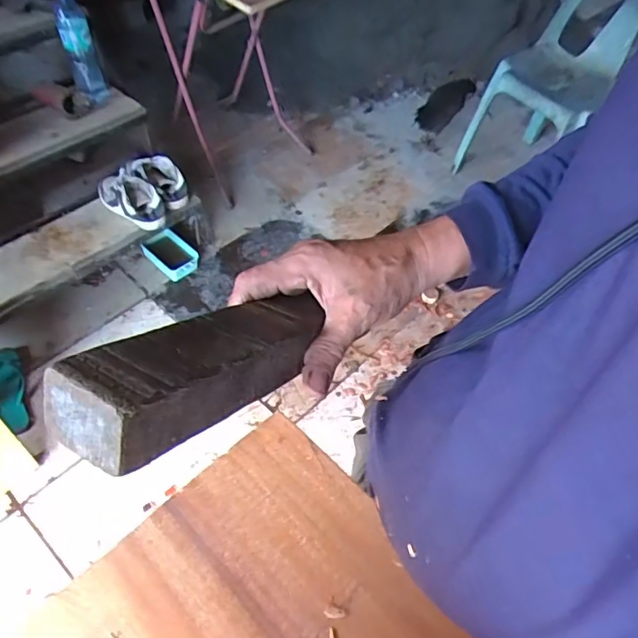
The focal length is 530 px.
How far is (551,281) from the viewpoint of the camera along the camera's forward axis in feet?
0.817

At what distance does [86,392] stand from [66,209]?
4.585 feet

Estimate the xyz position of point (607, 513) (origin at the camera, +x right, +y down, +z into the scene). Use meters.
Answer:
(0.116, 0.078, 0.214)

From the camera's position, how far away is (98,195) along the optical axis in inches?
56.78

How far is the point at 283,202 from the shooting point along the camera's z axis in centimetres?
189.9

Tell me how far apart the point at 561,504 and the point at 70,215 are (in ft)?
4.761

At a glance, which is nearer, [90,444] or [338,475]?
[90,444]

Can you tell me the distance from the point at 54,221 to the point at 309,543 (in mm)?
1300

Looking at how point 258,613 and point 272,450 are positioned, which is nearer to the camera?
point 258,613

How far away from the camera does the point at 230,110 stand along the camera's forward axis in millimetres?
2047

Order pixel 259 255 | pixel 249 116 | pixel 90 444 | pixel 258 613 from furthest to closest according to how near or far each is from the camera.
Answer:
pixel 249 116 > pixel 259 255 > pixel 258 613 > pixel 90 444

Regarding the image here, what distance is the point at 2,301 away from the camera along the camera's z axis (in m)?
1.197

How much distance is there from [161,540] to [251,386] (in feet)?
0.433

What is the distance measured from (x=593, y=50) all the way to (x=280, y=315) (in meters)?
1.946

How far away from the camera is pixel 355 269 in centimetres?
36.8

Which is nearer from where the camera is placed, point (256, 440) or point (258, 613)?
point (258, 613)

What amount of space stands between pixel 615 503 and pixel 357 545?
19.3 cm

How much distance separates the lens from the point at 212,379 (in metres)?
0.273

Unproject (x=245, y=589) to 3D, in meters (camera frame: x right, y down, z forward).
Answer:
(-0.048, 0.176, 0.335)

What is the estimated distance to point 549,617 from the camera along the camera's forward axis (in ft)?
0.807

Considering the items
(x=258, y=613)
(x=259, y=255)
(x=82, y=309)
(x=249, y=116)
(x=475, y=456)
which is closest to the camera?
(x=475, y=456)

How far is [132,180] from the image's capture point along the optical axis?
135.9 cm

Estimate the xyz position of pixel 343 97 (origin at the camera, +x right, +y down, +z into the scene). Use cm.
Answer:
(10.1, -93.1, 228.3)
